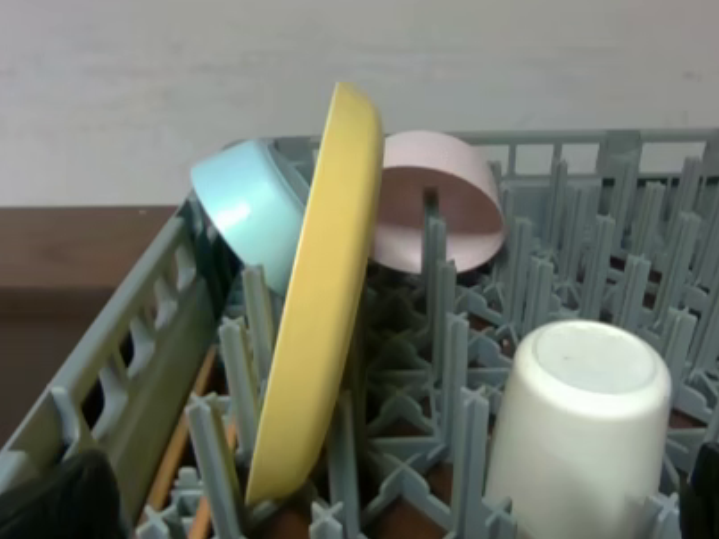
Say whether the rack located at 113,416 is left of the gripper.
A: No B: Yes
B: Yes
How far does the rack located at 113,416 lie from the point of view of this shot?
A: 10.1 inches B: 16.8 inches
A: 10.1 inches
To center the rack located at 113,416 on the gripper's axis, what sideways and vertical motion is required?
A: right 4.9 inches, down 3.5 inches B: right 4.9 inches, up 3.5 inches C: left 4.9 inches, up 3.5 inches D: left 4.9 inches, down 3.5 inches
D: left 4.9 inches, down 3.5 inches
